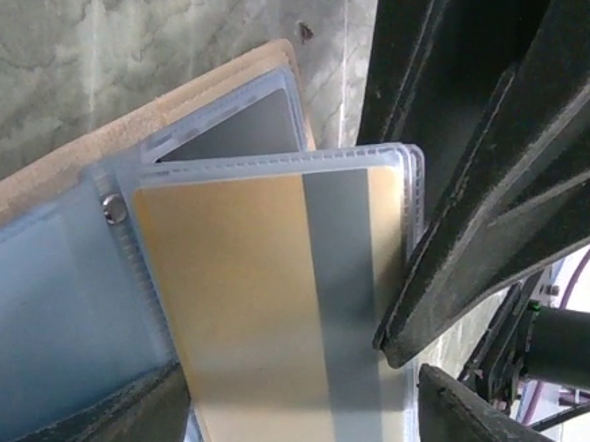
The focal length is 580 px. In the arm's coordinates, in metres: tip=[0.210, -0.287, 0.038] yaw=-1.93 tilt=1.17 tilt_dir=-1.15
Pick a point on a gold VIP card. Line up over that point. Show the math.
Gold VIP card: pixel (276, 233)
Spot straight below the gripper: (296, 373)
Error right in the image ≈ -0.020 m
Error up in the image ≈ 0.036 m
Image right, in the arm's axes = (cos(yaw), sin(yaw)) = (cos(-1.93), sin(-1.93)) = (-0.352, -0.936)
Image up, in the arm's axes = (-sin(yaw), cos(yaw)) = (0.936, -0.352)
Move = error right × image right + error up × image up = -0.020 × (-0.352, -0.936) + 0.036 × (0.936, -0.352) = (0.041, 0.006) m
Target = tip + move = (0.210, -0.287) + (0.041, 0.006) = (0.251, -0.281) m
Distance to move = √(0.041² + 0.006²) = 0.041 m
Lined up before the move (within 0.02 m)? 0.041 ≥ 0.02, so no
